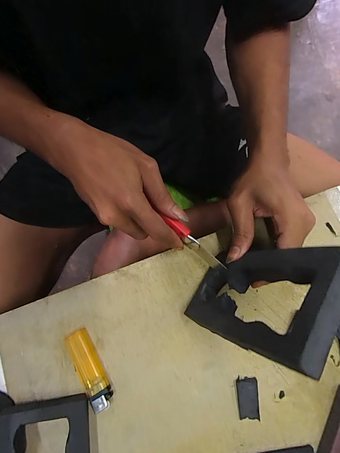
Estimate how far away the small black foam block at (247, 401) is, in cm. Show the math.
Edge pixels: (246, 376), (250, 419)
True size ≈ 4.5 cm
Size in the image = √((250 − 246)² + (419 − 376)²) = 43 px
Focal length ≈ 250 px
Depth = focal length × true size / size in the image = 250 × 4.5 / 43 = 26.2 cm
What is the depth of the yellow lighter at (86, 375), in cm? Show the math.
Edge pixels: (73, 331), (107, 408)
True size ≈ 8.9 cm
Size in the image = √((107 − 73)² + (408 − 331)²) = 84 px
Depth = focal length × true size / size in the image = 250 × 8.9 / 84 = 26.5 cm
